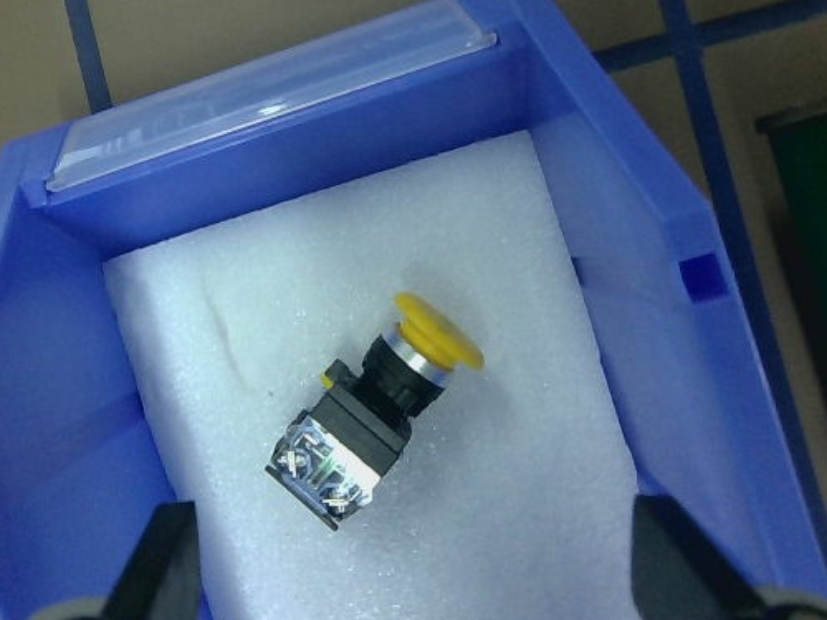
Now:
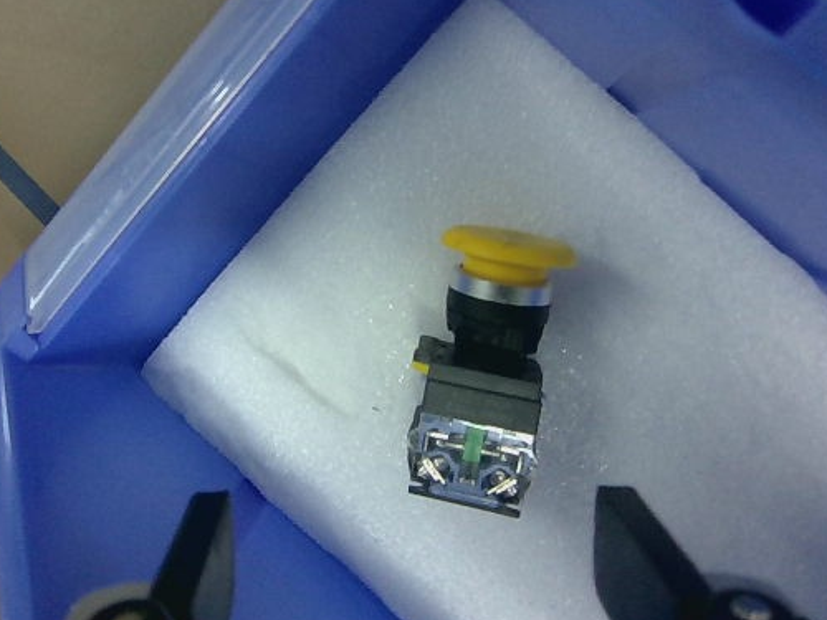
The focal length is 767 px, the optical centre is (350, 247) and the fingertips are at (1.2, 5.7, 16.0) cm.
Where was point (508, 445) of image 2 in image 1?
[357, 474]
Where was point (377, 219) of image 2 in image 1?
[355, 253]
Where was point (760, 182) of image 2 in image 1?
[637, 386]
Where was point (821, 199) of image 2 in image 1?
[670, 422]
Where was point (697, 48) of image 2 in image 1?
[642, 274]
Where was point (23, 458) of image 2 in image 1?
out of view
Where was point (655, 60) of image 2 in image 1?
[613, 262]
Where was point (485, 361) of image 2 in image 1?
[376, 403]
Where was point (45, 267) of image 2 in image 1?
[82, 143]
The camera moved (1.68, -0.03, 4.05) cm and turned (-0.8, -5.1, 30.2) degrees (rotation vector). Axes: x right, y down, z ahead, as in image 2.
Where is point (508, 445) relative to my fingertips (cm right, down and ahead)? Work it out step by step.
Match in image 1: (357, 474)
Lens distortion: small
Without the rotation = (357, 474) rotated by (0.8, 5.1, -30.2) degrees = (534, 413)
Parallax in y = 413 - 445 = -32 px
Pixels from centre = 413 - 247 = 166 px
Depth = (focal length · move down - pixels from centre · move ahead) / parallax = (767 · (-0.03) - 166 · 4.05) / (-32) = (-23.01 - 672.3) / (-32) = -695.31 / (-32) = 21.7 cm
Right of the camera = (x - centre x) · depth / focal length = (508 - 350) · 21.7 / 767 = 4.5 cm
Down from the camera = (y - centre y) · depth / focal length = (445 - 247) · 21.7 / 767 = 5.6 cm
From the fingertips = (right, down, depth) - fingertips = (4.5, 5.6, 21.7) - (1.2, 5.7, 16.0) = (3.3, -0.1, 5.7) cm
Between the fingers? no
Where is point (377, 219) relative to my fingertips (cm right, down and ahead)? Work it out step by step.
Match in image 1: (355, 253)
Lens distortion: small
Without the rotation = (355, 253) rotated by (0.8, 5.1, -30.2) degrees = (420, 222)
Parallax in x = 420 - 377 = 43 px
Pixels from centre = 420 - 350 = 70 px
Depth = (focal length · move right - pixels from centre · move ahead) / parallax = (767 · 1.68 - 70 · 4.05) / 43 = (1288.56 - 283.5) / 43 = 1005.06 / 43 = 23.4 cm
Right of the camera = (x - centre x) · depth / focal length = (377 - 350) · 23.4 / 767 = 0.8 cm
Down from the camera = (y - centre y) · depth / focal length = (219 - 247) · 23.4 / 767 = -0.9 cm
From the fingertips = (right, down, depth) - fingertips = (0.8, -0.9, 23.4) - (1.2, 5.7, 16.0) = (-0.4, -6.6, 7.4) cm
Between the fingers? no
